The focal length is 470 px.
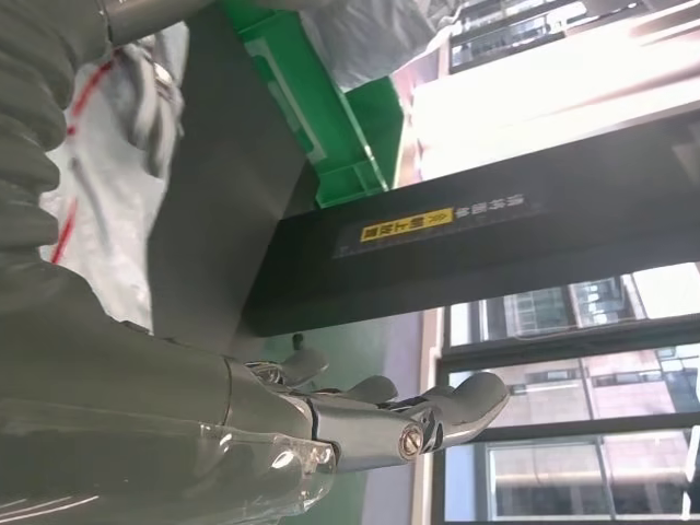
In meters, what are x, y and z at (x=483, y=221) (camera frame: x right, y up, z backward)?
(0.122, 0.037, -0.418)

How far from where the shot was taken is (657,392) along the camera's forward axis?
2.676m

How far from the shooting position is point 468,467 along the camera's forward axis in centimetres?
282.9

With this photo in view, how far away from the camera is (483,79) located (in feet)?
13.565

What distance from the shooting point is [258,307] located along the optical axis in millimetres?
476

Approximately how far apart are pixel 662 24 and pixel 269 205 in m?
4.456

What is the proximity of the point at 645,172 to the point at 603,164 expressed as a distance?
37 millimetres

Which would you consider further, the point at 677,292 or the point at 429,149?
the point at 429,149

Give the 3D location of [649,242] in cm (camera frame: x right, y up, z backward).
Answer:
(22.2, 1.5, -33.4)

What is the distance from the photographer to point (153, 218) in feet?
1.320

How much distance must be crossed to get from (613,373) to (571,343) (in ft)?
1.033

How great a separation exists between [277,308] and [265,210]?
5.61 inches

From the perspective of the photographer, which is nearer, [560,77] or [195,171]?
[195,171]

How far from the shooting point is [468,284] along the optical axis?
1.293 ft

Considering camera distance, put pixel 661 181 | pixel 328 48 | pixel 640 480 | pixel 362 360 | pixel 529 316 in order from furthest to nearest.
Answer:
pixel 529 316, pixel 640 480, pixel 362 360, pixel 328 48, pixel 661 181

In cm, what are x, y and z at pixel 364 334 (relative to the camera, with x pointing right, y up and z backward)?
(2.7, -12.1, -79.3)

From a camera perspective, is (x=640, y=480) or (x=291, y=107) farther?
(x=640, y=480)

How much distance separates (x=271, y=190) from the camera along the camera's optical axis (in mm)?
579

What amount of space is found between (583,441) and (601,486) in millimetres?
259

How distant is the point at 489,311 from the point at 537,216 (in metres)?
3.371

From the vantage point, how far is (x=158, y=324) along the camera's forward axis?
386 mm

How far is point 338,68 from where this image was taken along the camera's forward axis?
22.69 inches

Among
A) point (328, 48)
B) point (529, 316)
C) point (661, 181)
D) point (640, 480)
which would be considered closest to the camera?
point (661, 181)
